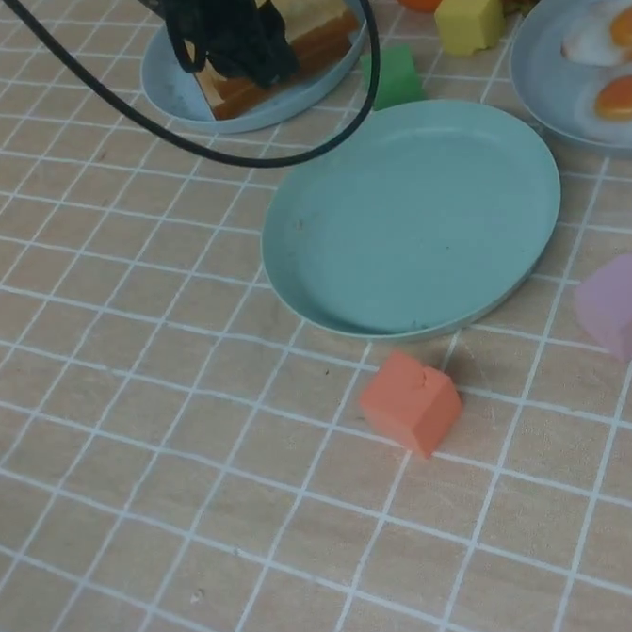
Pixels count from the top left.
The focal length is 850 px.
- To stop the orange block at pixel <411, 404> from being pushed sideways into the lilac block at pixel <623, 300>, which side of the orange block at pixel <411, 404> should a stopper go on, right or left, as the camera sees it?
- Right.
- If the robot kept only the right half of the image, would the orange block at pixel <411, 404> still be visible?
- Yes.
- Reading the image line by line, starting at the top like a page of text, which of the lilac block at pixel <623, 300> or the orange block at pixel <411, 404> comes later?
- The orange block.
